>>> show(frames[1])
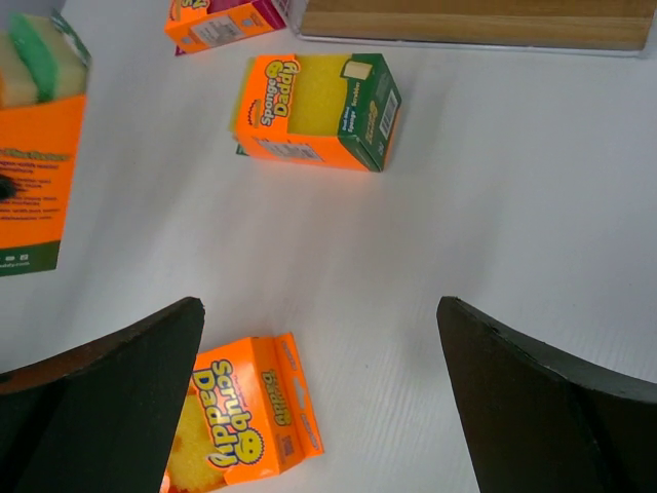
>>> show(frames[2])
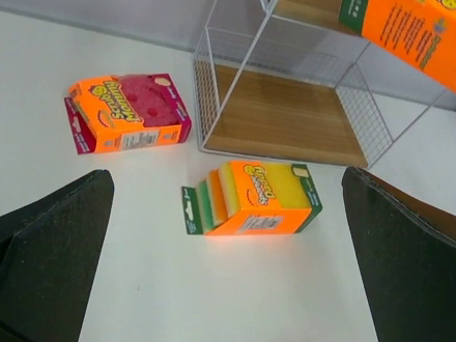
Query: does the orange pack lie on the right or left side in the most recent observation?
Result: left
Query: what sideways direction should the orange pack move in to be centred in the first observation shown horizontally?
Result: right
